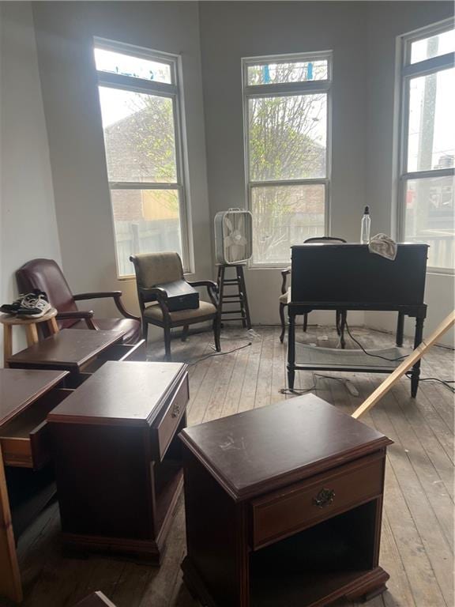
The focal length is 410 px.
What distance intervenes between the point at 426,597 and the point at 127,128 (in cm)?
393

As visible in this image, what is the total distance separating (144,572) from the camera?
57.2 inches

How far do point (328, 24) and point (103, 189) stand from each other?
2.69 meters

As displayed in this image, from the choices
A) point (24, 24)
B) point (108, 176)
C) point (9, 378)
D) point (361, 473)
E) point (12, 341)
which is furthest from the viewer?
point (108, 176)

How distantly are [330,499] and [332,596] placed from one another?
0.32m

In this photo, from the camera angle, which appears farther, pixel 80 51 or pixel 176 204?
pixel 176 204

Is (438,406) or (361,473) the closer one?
(361,473)

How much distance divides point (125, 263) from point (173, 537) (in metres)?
2.77

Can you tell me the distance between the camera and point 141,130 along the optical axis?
389 cm

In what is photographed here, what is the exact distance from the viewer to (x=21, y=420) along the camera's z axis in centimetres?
167

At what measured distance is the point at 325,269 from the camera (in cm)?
265

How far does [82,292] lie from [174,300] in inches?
34.2

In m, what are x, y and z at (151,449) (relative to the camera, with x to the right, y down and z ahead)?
(-0.26, 0.49, 1.38)

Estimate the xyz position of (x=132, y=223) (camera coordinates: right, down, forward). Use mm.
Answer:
(-920, -775, 3924)

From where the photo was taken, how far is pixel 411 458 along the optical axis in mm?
2061

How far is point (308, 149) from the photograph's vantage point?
167 inches

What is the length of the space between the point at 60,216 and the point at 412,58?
3453mm

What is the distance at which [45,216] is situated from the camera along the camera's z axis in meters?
3.23

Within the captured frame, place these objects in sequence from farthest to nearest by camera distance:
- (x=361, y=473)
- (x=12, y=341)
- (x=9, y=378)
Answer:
(x=12, y=341) → (x=9, y=378) → (x=361, y=473)

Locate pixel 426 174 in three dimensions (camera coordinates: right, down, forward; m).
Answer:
(1.82, -1.18, 3.70)

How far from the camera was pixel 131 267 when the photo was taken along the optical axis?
4.00 metres

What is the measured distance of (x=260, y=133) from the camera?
4.25 metres
